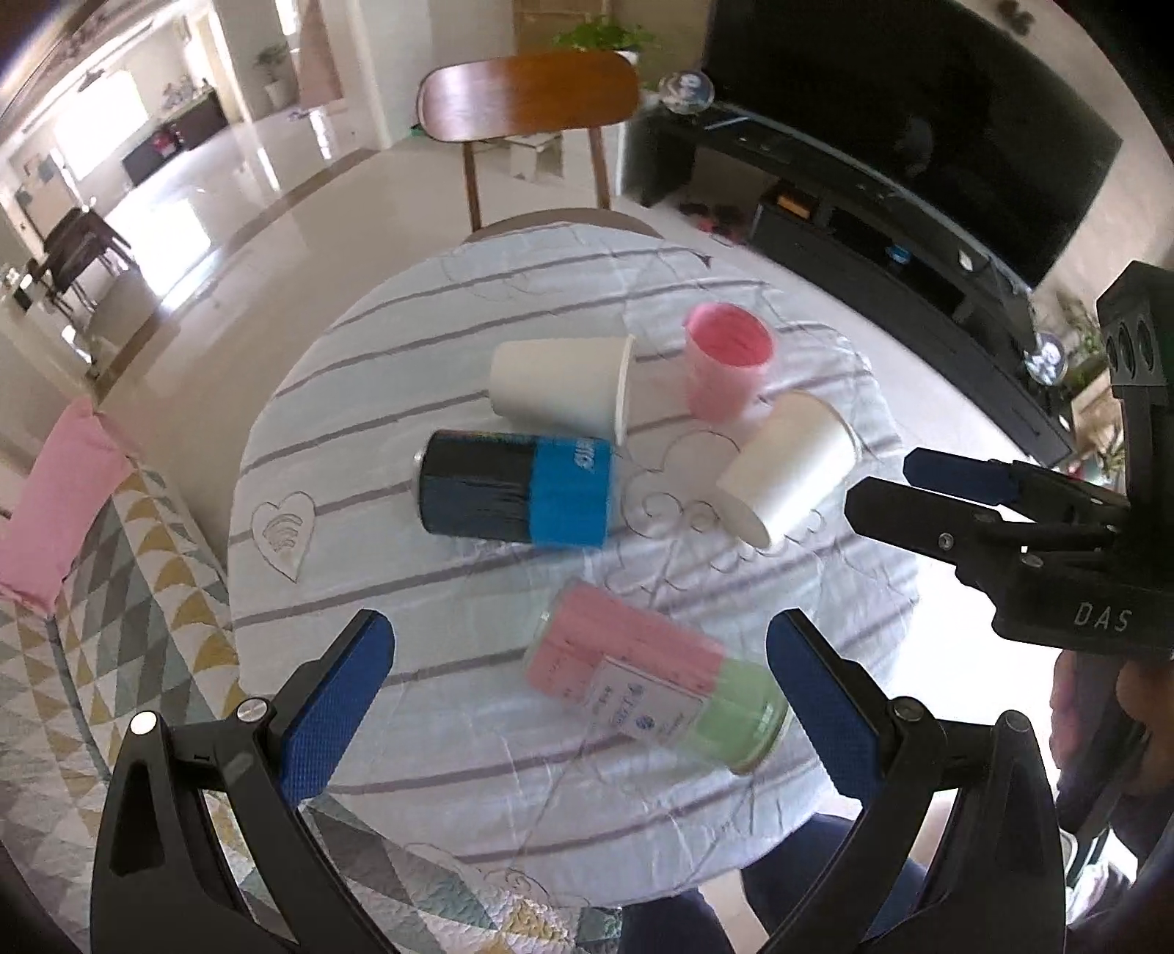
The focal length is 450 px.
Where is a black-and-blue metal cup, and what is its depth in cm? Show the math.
Pixel: (518, 489)
Edges: (416, 483), (612, 496)
Size in the image = √((612 - 416)² + (496 - 483)²) = 196 px
Real size ≈ 10.7 cm
Distance from the camera = focal length · real size / size in the image = 450 · 10.7 / 196 = 24.6 cm
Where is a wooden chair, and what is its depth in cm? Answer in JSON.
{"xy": [529, 111], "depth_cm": 66.6}
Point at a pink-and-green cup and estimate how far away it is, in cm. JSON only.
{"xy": [654, 687], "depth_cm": 18.9}
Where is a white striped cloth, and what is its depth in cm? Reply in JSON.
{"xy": [367, 412], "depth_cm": 31.9}
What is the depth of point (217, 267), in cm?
157.4
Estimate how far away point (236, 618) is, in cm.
25.2
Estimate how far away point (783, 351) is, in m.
0.34
